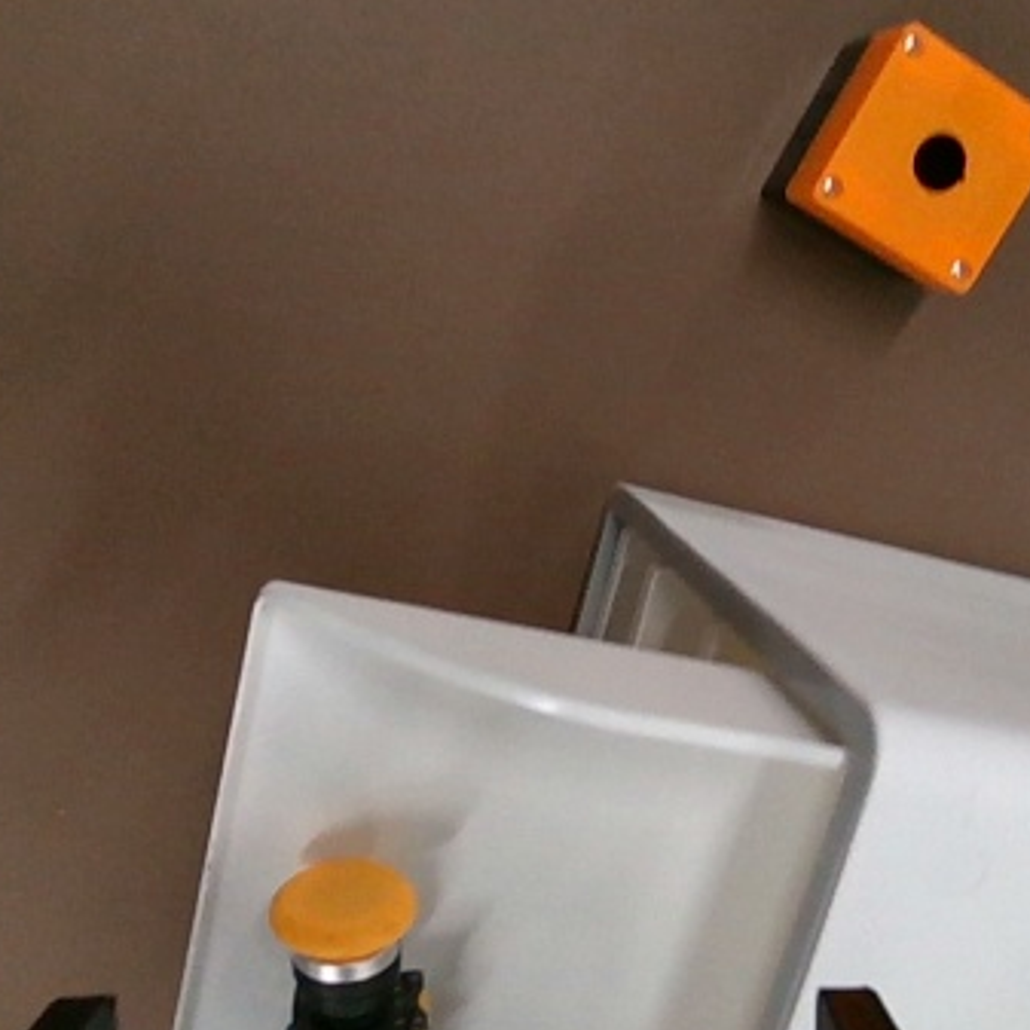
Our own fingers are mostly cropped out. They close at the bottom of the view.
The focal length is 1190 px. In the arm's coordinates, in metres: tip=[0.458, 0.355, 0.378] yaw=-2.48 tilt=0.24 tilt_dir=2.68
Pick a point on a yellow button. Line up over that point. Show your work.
Yellow button: pixel (340, 912)
Spot straight below the gripper: (442, 677)
Offset right in the image ≈ -0.029 m
Offset up in the image ≈ -0.071 m
Image right, in the arm's axes = (cos(yaw), sin(yaw)) = (cos(-2.48), sin(-2.48)) = (-0.789, -0.614)
Image up, in the arm's axes = (-sin(yaw), cos(yaw)) = (0.614, -0.789)
Move = offset right * image right + offset up * image up = -0.029 * (-0.789, -0.614) + (-0.071) * (0.614, -0.789) = (-0.021, 0.074) m
New position = tip + move = (0.458, 0.355) + (-0.021, 0.074) = (0.437, 0.429) m
Distance to move = sqrt((-0.021)^2 + 0.074^2) = 0.077 m
Lined up already (within 0.02 m)? 0.077 >= 0.02, so no
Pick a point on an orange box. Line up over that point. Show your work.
Orange box: pixel (924, 157)
Spot straight below the gripper: (442, 677)
Offset right in the image ≈ 0.199 m
Offset up in the image ≈ 0.115 m
Image right, in the arm's axes = (cos(yaw), sin(yaw)) = (cos(-2.48), sin(-2.48)) = (-0.789, -0.614)
Image up, in the arm's axes = (-sin(yaw), cos(yaw)) = (0.614, -0.789)
Move = offset right * image right + offset up * image up = 0.199 * (-0.789, -0.614) + 0.115 * (0.614, -0.789) = (-0.086, -0.213) m
New position = tip + move = (0.458, 0.355) + (-0.086, -0.213) = (0.372, 0.142) m
Distance to move = sqrt((-0.086)^2 + (-0.213)^2) = 0.230 m
Lined up already (within 0.02 m)? 0.230 >= 0.02, so no
